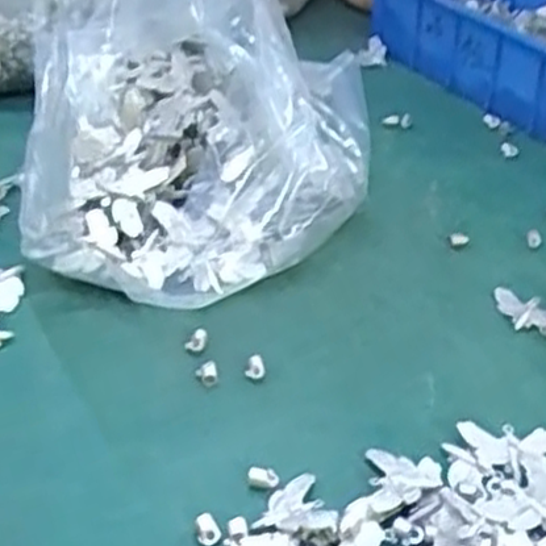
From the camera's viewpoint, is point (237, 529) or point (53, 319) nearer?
point (237, 529)

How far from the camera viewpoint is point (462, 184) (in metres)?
0.601

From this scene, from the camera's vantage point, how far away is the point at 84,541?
354 millimetres

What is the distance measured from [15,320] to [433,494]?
0.738 feet

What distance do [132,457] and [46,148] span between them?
220 mm

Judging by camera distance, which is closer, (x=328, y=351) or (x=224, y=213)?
(x=328, y=351)

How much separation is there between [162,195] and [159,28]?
131mm

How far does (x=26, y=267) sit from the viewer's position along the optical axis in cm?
48.8

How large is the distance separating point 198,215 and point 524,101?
0.967 ft

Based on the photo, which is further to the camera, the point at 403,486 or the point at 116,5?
the point at 116,5

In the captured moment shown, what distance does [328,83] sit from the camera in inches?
26.89

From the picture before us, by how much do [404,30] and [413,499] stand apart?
497 millimetres

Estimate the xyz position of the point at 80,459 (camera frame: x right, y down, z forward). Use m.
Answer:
(-0.080, 0.078, 0.389)

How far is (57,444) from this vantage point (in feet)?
1.298

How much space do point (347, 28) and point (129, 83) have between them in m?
0.418

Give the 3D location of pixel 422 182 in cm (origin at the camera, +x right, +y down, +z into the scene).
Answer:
(10.1, -6.1, 60.8)

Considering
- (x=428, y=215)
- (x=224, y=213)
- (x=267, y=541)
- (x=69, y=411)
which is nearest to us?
(x=267, y=541)

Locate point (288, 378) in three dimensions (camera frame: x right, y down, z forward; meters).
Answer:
(0.008, 0.051, 0.440)

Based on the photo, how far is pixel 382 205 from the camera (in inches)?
22.68

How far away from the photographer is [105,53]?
57.3 cm

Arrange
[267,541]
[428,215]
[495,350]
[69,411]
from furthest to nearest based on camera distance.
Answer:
[428,215] → [495,350] → [69,411] → [267,541]

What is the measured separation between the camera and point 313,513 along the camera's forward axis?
356mm

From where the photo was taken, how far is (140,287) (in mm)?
480
